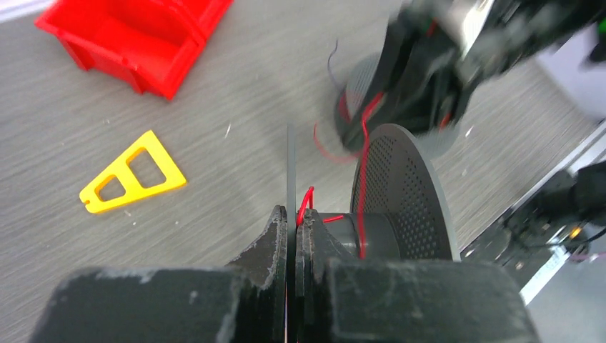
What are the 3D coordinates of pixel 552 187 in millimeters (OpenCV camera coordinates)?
(458, 28, 560)

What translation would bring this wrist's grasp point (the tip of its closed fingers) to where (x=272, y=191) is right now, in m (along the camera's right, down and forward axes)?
(-0.043, 0.012, 0.327)

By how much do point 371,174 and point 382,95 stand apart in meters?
0.076

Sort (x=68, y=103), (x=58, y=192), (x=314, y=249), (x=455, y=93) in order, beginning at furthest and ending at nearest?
1. (x=68, y=103)
2. (x=58, y=192)
3. (x=455, y=93)
4. (x=314, y=249)

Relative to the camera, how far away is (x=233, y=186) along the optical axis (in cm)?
46.8

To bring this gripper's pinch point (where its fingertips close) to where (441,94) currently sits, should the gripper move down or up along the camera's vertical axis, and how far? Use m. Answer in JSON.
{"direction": "up", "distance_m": 0.077}

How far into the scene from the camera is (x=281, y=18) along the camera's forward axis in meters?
0.578

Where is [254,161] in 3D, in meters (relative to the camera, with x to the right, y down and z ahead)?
(-0.076, -0.016, 0.485)

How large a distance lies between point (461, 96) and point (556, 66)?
0.659 metres

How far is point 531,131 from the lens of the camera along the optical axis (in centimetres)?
61.7

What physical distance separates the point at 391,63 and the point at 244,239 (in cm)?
31.7

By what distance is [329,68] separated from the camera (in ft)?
1.855

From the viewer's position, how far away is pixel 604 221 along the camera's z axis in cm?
45.1

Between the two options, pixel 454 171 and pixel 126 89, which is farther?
pixel 454 171

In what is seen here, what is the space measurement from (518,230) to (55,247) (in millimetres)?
710

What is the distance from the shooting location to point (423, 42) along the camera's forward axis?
21.0 centimetres

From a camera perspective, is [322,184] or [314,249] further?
[322,184]

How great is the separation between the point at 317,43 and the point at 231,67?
17.1 centimetres

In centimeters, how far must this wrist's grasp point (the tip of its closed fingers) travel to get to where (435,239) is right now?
6.8

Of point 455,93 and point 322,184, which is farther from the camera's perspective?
point 322,184

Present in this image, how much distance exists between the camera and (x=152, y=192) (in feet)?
1.404

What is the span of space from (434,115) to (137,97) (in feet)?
1.430

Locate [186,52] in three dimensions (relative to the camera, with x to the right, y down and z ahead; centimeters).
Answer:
(-18.0, -18.5, 47.4)

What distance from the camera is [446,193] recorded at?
1.758 ft

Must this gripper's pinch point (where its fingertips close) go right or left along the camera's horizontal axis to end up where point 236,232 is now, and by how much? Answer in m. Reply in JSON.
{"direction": "left", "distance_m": 0.094}

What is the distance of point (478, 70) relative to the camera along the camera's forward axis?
8.26 inches

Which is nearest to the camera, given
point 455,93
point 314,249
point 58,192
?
point 314,249
